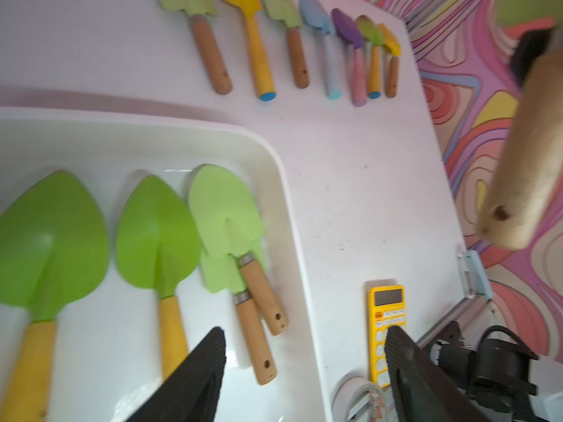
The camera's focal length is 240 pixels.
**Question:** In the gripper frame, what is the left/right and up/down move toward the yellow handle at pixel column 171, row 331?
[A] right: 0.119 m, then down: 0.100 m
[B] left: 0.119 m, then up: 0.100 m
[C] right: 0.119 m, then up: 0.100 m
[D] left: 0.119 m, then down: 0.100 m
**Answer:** D

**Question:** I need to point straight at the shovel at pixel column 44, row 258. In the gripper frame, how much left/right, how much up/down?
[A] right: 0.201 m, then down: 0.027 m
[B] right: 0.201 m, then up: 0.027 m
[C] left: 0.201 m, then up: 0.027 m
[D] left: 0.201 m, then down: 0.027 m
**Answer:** D

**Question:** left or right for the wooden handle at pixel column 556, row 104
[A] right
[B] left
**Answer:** A

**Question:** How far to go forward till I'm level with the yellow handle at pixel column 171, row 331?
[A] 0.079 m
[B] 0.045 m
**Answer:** A

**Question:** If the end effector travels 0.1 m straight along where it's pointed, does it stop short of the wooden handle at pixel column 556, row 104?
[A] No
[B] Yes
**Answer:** A

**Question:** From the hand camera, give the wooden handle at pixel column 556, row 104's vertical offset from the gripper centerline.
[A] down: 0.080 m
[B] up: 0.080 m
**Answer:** B

